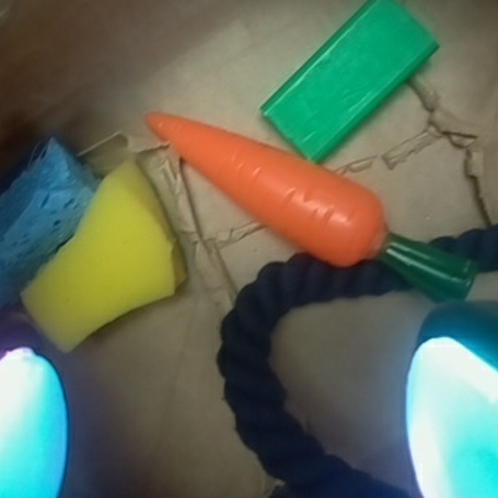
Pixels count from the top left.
Please work out how wide the green block at (380, 47) is. [centimeters] Tell me briefly.
Looks like 2.9 cm.

Compute the depth of the green block at (380, 47) in camera coordinates. [centimeters] Tell me briefly.
Around 16.7 cm.

What is the real-world size of the green block at (380, 47) at its longest in centimeters? Tell me briefly.
Somewhere around 6.1 cm.

